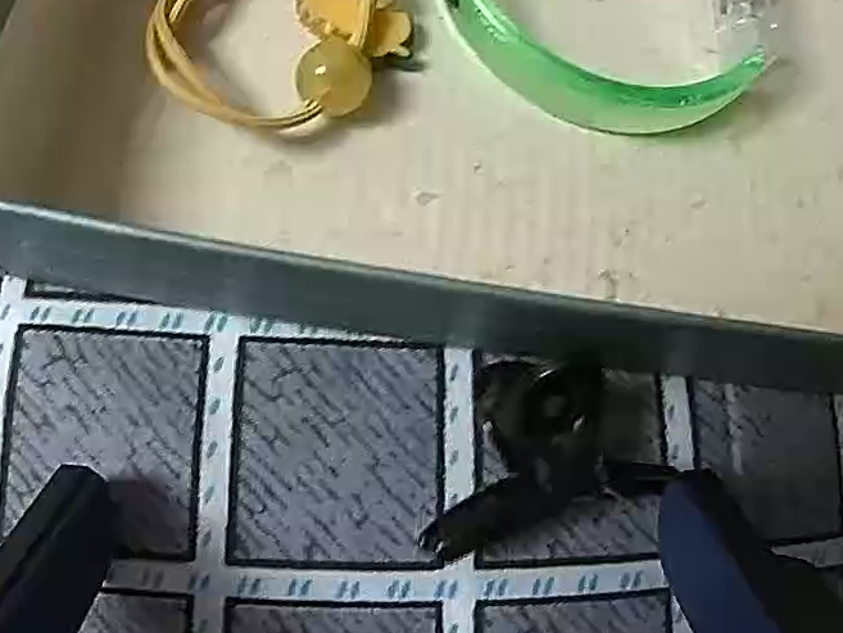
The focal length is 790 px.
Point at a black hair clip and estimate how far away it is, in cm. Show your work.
Position in the image: (542, 435)
Opposite edges: (499, 362), (550, 517)
Size in the image = sqrt((550 - 499)^2 + (517 - 362)^2) = 163 px
Physical size ≈ 2.7 cm
Depth = focal length * physical size / size in the image = 790 * 2.7 / 163 = 13.1 cm
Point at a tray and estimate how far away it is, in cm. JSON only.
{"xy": [246, 268], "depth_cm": 10.6}
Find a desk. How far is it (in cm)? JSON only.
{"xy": [338, 462], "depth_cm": 12.5}
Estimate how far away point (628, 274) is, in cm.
13.9
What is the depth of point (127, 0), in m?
0.148
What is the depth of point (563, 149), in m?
0.146
